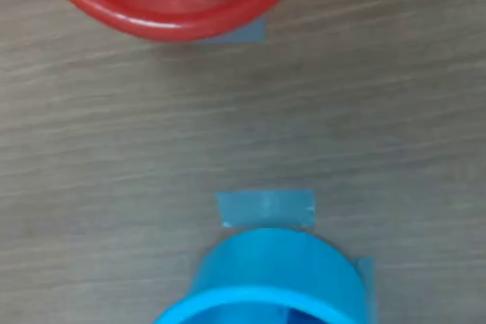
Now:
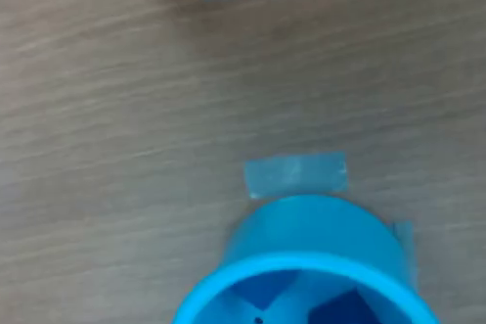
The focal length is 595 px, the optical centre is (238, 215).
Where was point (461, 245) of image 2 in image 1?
[416, 284]
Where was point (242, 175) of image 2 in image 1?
[216, 205]
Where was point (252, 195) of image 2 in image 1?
[225, 224]
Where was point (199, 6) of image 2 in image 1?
[185, 47]
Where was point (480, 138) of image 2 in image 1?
[438, 187]
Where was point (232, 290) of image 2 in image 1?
[199, 316]
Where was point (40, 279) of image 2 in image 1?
[15, 292]
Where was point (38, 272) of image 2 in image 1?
[13, 285]
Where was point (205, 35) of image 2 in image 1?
[189, 74]
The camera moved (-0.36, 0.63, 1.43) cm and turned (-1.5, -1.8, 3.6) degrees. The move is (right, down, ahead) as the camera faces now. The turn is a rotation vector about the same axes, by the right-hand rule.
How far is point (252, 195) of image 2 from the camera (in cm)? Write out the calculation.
Same point in image 1: (225, 224)
Lens distortion: small
With the camera's turn undone = (225, 224) rotated by (1.5, 1.8, -3.6) degrees = (244, 209)
Parallax in y = 209 - 195 = 14 px
Pixels from centre = 209 - 215 = -6 px
Depth = (focal length * move down - pixels from centre * move ahead) / parallax = (595 * 0.63 - (-6) * 1.43) / 14 = (374.85 - (-8.58)) / 14 = 383.43 / 14 = 27.4 cm
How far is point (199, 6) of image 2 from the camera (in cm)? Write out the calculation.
Same point in image 1: (185, 47)
Lens distortion: small
With the camera's turn undone = (185, 47) rotated by (1.5, 1.8, -3.6) degrees = (192, 34)
Parallax in y = 34 - 6 = 28 px
Pixels from centre = 34 - 215 = -181 px
Depth = (focal length * move down - pixels from centre * move ahead) / parallax = (595 * 0.63 - (-181) * 1.43) / 28 = (374.85 - (-258.83)) / 28 = 633.68 / 28 = 22.6 cm
